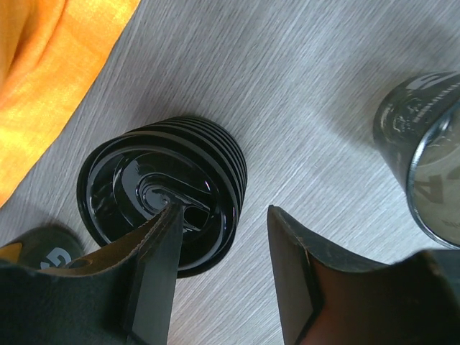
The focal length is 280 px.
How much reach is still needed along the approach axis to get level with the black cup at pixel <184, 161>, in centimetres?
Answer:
1.1
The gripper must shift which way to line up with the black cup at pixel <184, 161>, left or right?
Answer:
left
